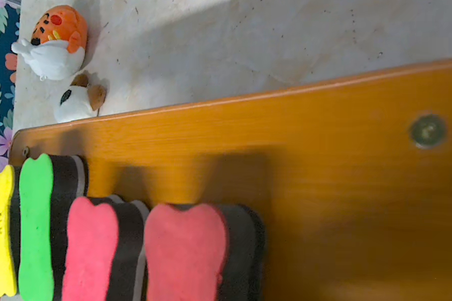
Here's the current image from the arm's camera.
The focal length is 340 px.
The orange-and-white plush at 54,52 — how wide is it in reality?
It measures about 93 millimeters.
